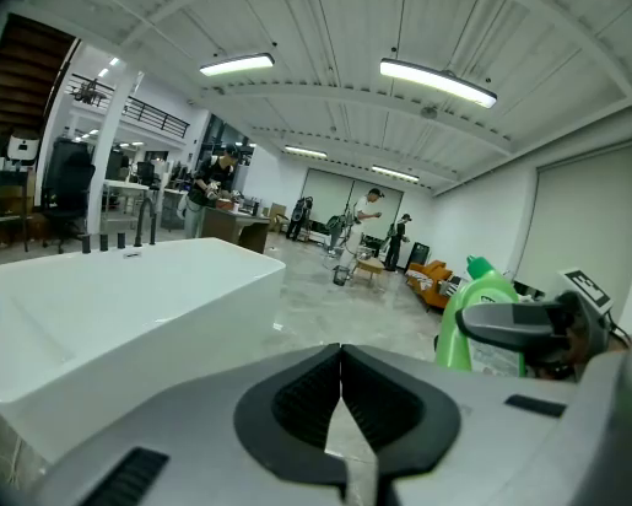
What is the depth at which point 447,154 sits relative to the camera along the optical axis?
2.985 m

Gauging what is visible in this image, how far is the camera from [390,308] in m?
2.495

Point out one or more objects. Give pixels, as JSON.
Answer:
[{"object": "ribbed white ceiling", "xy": [351, 27]}]

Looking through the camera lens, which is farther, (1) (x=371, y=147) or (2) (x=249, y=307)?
(1) (x=371, y=147)

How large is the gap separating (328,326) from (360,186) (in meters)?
4.263

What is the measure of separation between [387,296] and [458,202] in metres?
3.057

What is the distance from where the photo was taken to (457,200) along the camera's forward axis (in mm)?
3726

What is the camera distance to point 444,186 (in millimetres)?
4178

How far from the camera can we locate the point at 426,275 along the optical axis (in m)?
3.634

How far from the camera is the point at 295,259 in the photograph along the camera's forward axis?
3.780 meters

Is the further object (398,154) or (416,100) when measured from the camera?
(398,154)

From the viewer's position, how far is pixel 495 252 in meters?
2.071

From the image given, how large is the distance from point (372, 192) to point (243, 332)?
2.944 metres

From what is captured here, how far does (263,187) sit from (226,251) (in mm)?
4810

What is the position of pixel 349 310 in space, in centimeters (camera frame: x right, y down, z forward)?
(39.6, 70.2, 218.5)

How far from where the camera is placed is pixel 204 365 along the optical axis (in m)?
0.693

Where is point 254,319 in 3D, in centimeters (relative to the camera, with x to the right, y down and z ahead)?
(-37.7, 40.3, 108.0)
